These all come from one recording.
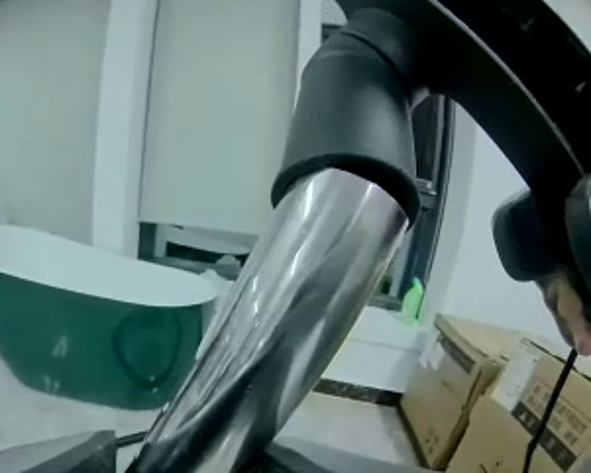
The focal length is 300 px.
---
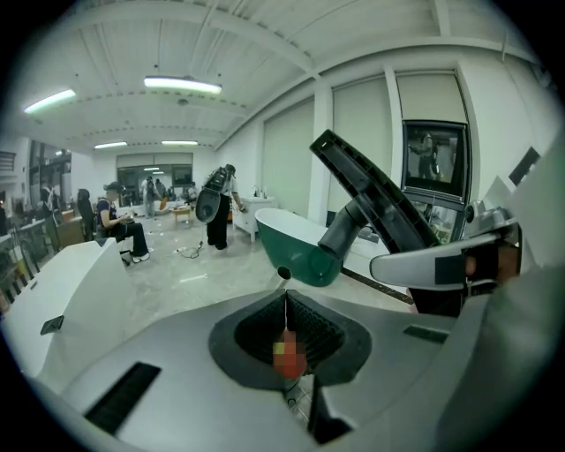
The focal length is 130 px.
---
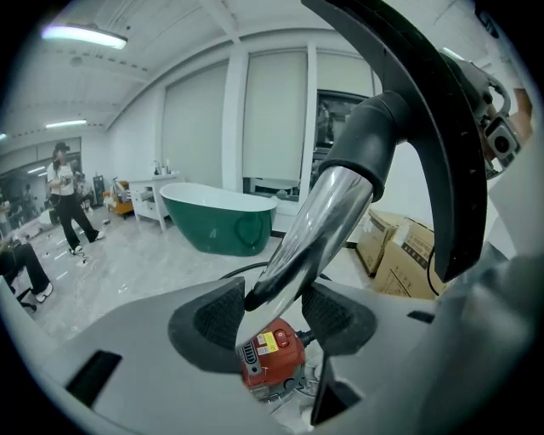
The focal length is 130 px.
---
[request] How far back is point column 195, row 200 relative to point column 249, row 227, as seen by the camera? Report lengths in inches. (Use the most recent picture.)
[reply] 12.6in
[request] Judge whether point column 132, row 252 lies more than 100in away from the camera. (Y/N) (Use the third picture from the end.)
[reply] N
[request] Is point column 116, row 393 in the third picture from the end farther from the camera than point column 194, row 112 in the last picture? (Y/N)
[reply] N
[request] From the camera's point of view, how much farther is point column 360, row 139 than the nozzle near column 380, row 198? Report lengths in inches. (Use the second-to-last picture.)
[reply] 47.8in
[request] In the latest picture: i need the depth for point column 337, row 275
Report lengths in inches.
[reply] 41.8in
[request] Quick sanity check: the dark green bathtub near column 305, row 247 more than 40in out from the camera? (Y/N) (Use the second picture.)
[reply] Y
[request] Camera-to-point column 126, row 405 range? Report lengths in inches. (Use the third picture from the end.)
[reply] 36.2in
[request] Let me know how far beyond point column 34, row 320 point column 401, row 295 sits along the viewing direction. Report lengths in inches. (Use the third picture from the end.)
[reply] 43.1in
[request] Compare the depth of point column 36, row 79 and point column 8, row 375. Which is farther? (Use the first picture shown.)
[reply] Point column 36, row 79
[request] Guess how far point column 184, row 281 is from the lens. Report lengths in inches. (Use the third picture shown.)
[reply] 33.7in
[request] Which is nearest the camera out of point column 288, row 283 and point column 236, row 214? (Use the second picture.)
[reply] Point column 288, row 283
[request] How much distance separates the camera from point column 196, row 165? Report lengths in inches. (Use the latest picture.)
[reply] 69.0in
